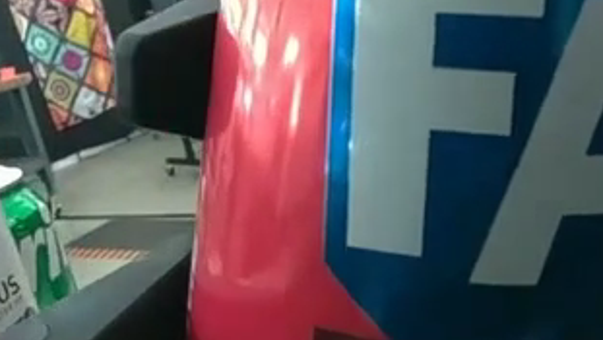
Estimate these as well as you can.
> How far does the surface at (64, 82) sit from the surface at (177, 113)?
223.0 inches
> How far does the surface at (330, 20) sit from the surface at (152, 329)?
1.8 inches
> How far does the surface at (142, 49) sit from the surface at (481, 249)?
1.9 inches
